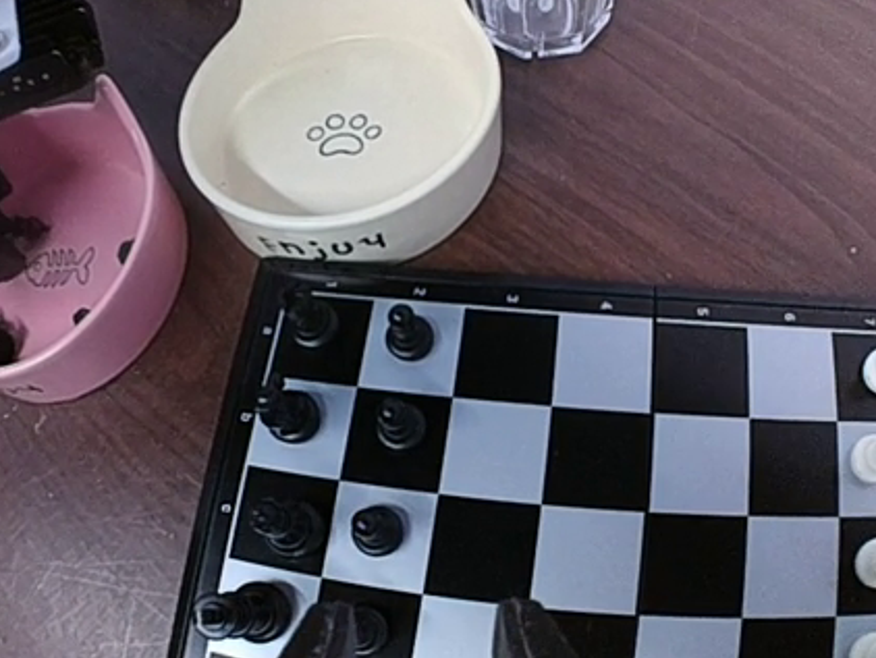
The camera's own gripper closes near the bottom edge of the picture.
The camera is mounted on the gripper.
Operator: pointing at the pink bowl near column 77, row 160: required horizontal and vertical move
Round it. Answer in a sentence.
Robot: The move is 0.16m left and 0.01m up.
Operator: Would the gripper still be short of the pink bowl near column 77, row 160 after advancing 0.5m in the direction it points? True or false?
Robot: false
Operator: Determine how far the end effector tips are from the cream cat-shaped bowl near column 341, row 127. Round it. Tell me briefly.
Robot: Close to 0.23m.
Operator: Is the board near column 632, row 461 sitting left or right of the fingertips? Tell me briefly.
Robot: Looks like right.
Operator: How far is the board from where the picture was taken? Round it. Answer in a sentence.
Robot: It's roughly 0.20m from the lens.
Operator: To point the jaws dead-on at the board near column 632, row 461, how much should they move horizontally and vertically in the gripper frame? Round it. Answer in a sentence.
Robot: Go 0.06m right and 0.05m down.
